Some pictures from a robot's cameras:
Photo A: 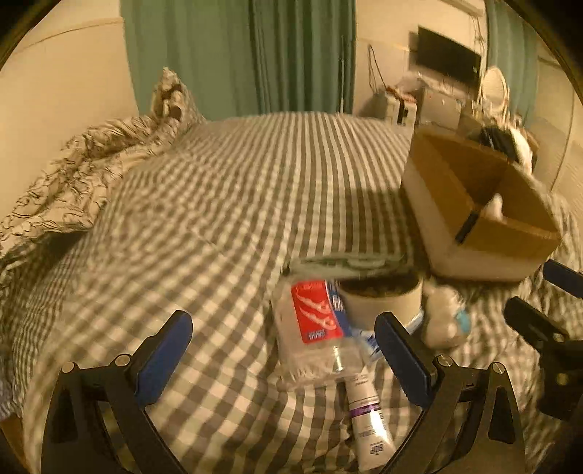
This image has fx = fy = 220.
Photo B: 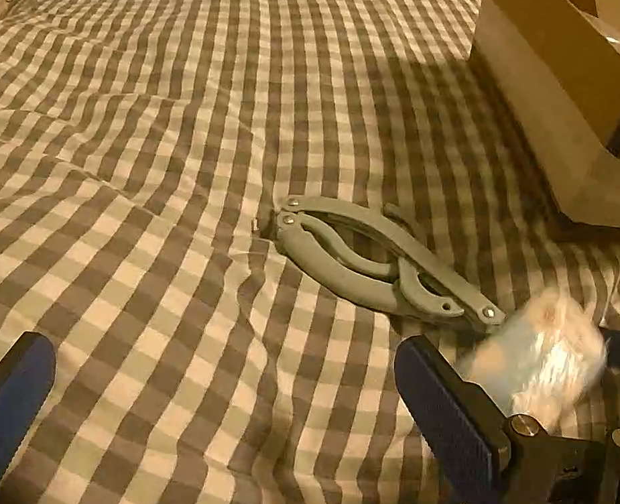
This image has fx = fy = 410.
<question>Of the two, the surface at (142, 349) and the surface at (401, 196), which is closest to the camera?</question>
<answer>The surface at (142, 349).</answer>
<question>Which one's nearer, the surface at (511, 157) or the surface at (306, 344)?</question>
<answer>The surface at (306, 344).</answer>
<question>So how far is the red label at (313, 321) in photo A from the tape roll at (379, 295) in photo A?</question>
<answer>6cm.</answer>
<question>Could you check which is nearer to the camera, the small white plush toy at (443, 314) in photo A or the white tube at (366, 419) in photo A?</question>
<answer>The white tube.</answer>
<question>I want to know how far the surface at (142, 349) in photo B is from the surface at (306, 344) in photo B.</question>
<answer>7cm.</answer>
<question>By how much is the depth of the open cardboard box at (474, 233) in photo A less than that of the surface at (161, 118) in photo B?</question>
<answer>9cm.</answer>
